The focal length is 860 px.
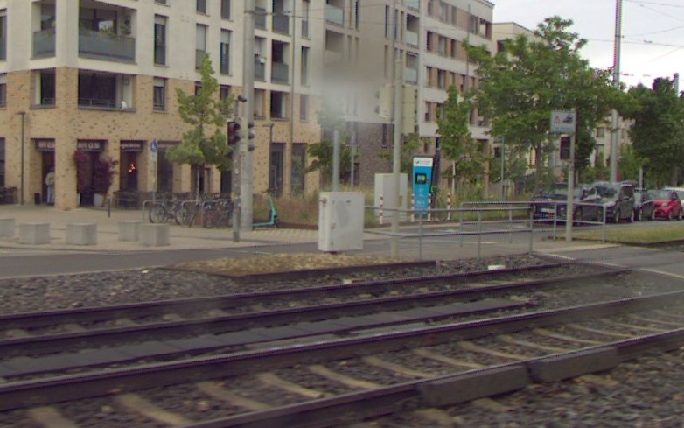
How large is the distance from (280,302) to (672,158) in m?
66.4

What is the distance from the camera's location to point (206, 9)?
146ft

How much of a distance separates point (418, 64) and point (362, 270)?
62.4 m

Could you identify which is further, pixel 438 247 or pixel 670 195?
pixel 670 195

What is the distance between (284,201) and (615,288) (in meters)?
16.9

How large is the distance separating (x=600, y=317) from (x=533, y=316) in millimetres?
894

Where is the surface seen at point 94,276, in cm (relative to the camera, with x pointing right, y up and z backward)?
(-331, -82, -1123)

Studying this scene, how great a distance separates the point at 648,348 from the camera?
7.93m

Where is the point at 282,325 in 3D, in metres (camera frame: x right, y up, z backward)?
(-0.58, -1.01, -8.24)

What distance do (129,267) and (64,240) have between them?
6.68 m

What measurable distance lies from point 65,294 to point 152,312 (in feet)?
4.37

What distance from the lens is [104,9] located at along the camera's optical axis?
38928 mm

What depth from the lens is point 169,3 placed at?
41.3 meters

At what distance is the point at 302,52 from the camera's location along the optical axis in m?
55.1

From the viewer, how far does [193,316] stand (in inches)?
336

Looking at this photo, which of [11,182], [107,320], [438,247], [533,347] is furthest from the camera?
[11,182]

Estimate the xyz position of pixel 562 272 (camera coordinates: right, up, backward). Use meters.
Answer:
(3.17, -0.82, -13.65)

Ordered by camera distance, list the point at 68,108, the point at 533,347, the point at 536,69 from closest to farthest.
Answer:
the point at 533,347 → the point at 68,108 → the point at 536,69

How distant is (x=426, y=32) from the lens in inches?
2995

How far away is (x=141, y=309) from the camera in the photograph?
385 inches

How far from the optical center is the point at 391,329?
26.4ft

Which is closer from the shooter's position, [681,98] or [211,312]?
[211,312]

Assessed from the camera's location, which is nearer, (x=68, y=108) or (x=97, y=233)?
(x=97, y=233)
